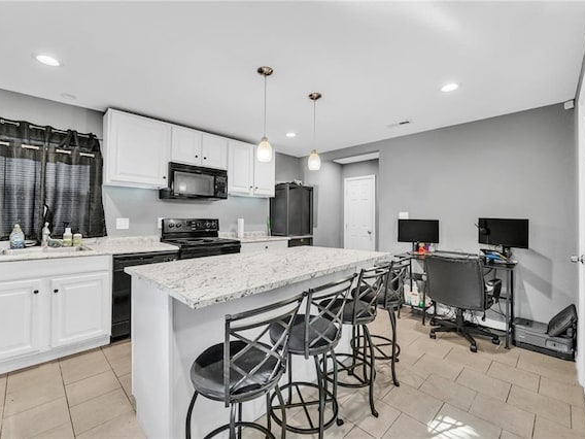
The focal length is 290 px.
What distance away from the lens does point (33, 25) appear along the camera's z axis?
5.91 feet

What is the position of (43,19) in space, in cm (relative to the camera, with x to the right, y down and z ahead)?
(-154, -124, 175)

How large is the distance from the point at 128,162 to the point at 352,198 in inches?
162

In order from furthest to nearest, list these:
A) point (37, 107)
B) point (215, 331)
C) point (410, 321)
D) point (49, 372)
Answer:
point (410, 321) → point (37, 107) → point (49, 372) → point (215, 331)

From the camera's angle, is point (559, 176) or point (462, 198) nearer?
point (559, 176)

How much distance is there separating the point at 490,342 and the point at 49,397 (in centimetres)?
389

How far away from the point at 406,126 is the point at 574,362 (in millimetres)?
2925

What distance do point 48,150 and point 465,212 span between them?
4734 mm

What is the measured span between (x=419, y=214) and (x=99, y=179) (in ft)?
13.3

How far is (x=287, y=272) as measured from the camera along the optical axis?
5.44 ft

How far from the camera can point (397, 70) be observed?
93.7 inches

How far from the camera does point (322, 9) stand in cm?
170

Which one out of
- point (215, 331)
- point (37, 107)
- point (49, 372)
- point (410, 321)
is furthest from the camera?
point (410, 321)

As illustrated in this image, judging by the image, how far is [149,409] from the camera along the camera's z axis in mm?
1557

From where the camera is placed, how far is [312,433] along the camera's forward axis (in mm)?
1593

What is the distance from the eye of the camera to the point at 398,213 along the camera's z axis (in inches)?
170

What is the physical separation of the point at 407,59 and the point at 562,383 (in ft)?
9.07

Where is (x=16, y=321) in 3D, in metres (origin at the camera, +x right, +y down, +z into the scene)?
(-2.20, 0.81, 2.25)

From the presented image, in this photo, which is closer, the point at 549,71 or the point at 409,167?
the point at 549,71

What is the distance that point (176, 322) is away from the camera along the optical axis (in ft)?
4.50

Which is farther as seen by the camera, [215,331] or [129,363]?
[129,363]

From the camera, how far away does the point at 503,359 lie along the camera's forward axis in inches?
106

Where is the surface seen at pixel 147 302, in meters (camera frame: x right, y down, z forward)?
(-0.78, 0.44, 1.53)
